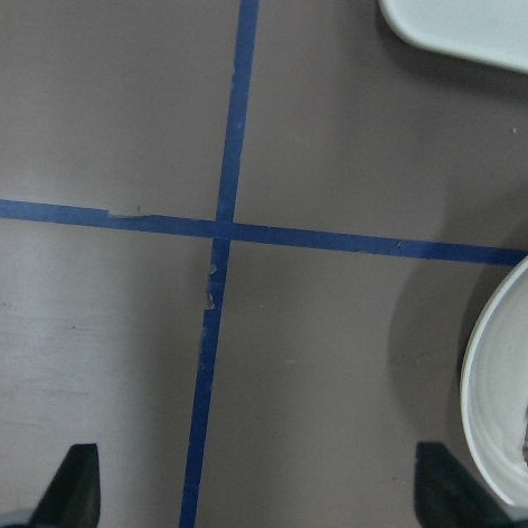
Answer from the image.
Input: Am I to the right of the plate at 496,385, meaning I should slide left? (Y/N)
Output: N
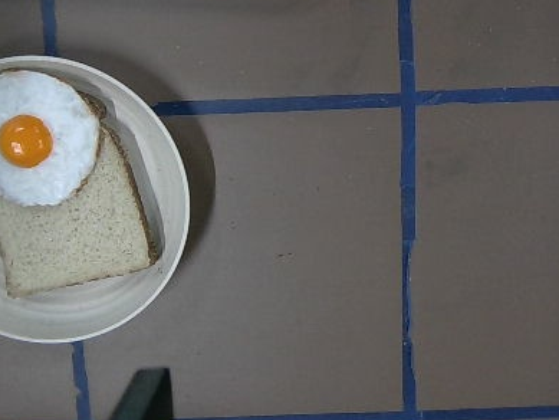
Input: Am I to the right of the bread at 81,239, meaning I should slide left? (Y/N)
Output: Y
